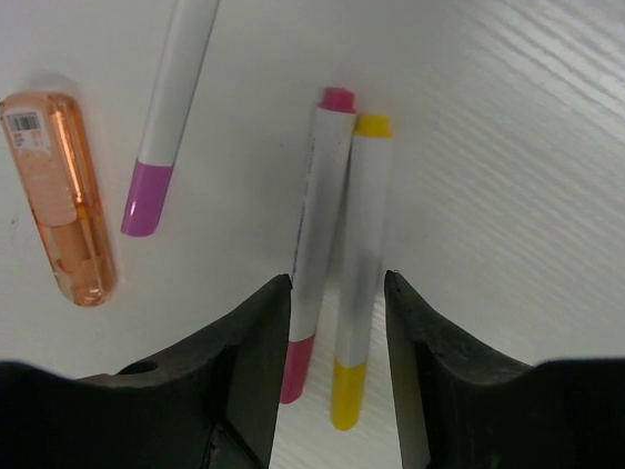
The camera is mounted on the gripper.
With the gripper opened to 31 millimetres, will the yellow-capped pen seen at x=362, y=235 fit between the fingers?
yep
Say the depth of the yellow-capped pen seen at x=362, y=235. Answer in millimetres. Reply in plain English.
From the lens, the yellow-capped pen seen at x=362, y=235 is about 159 millimetres away.
What is the true 3D distance from the pink-capped pen seen at x=315, y=223 to the magenta-capped pen seen at x=174, y=89 (millimetres)? Reply in plain English.
A string stretched from the pink-capped pen seen at x=315, y=223 to the magenta-capped pen seen at x=174, y=89 would measure 69 millimetres.
